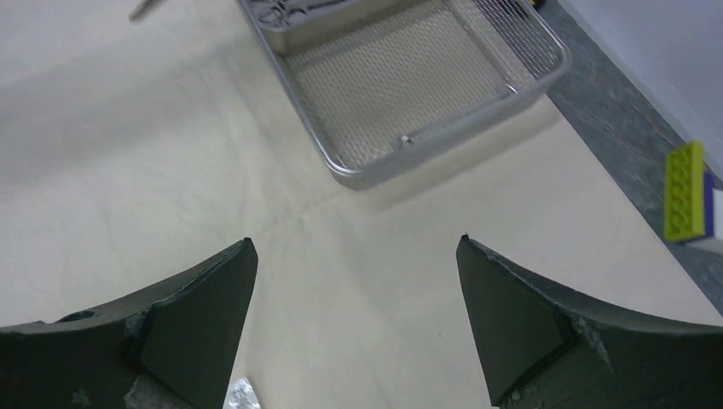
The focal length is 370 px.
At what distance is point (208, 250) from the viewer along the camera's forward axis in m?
0.343

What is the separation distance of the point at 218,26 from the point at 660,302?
1.769ft

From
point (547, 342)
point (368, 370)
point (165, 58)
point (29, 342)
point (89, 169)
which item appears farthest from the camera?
point (165, 58)

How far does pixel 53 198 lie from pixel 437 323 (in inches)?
15.22

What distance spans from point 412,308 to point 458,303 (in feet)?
0.138

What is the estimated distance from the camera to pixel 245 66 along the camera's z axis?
0.408m

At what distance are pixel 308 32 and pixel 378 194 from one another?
0.192 meters

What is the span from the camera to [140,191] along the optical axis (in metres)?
0.361

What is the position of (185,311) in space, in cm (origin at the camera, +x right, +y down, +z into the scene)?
(-4.2, 2.6, 8.9)

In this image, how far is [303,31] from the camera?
388 mm

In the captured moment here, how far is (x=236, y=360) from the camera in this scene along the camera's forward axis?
31.3cm

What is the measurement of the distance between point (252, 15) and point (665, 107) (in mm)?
450

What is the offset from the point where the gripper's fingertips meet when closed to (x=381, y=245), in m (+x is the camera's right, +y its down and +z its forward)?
(0.022, 0.021, 0.198)

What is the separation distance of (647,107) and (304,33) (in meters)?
0.385

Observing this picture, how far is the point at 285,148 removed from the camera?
1.238 feet

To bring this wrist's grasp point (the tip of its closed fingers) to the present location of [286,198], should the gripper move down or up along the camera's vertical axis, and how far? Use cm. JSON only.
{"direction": "up", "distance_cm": 2.4}

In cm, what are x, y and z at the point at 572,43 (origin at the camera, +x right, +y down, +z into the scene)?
(25.2, -19.3, 43.3)

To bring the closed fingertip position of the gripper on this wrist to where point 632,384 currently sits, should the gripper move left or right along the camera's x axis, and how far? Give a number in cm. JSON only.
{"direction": "right", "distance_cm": 4.4}

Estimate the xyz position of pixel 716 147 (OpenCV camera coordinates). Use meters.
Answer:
(0.376, -0.061, 0.386)

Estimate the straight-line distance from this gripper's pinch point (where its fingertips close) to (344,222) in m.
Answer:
0.204

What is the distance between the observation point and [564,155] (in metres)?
0.382

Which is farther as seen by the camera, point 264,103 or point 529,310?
point 264,103

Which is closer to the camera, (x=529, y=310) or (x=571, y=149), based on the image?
(x=529, y=310)

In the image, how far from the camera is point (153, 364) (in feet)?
0.248

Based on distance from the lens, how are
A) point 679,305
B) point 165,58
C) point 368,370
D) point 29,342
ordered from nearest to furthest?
point 29,342, point 368,370, point 679,305, point 165,58

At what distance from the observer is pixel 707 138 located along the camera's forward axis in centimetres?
38.9

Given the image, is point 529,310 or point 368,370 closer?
point 529,310
